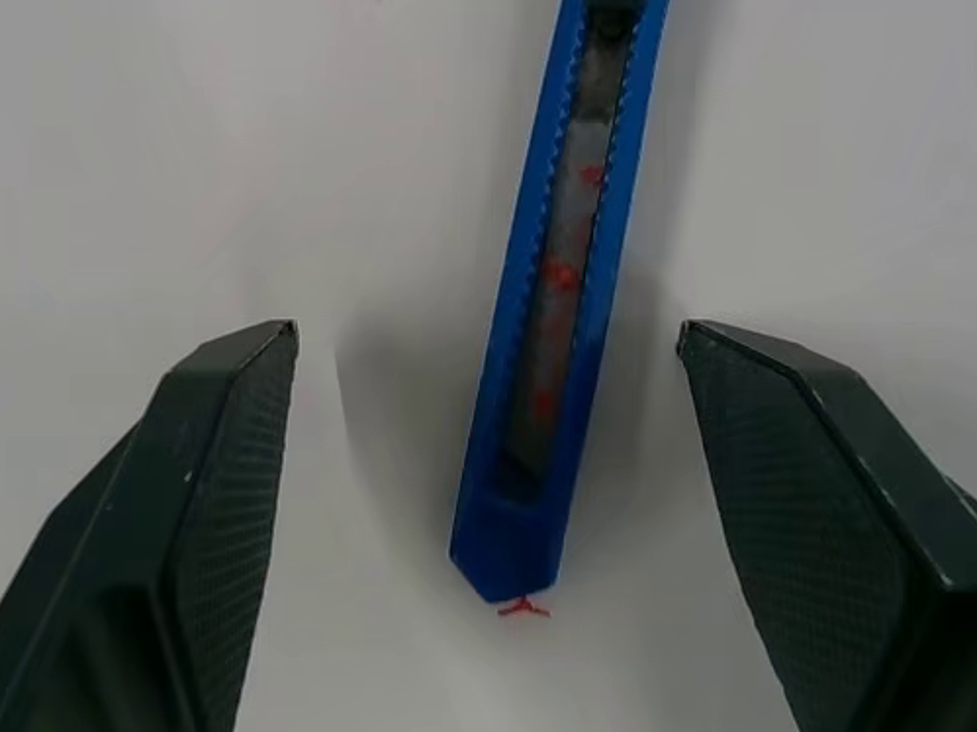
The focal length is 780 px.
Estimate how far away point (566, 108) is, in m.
0.108
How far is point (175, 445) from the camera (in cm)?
6.8
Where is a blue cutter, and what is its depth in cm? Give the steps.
Position in the image: (555, 298)
Opposite edges: (518, 192), (628, 214)
Apparent size = √((628 − 518)² + (214 − 192)²) = 112 px
Actual size ≈ 1.5 cm
Depth = focal length × actual size / apparent size = 780 × 1.5 / 112 = 10.4 cm
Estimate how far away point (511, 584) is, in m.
0.104
